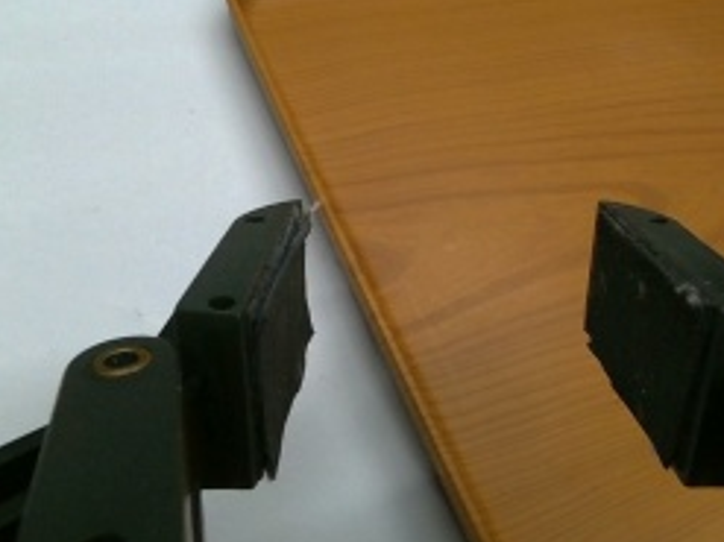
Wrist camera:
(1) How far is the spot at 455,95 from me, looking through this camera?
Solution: 227 millimeters
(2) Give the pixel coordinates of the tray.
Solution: 666,89
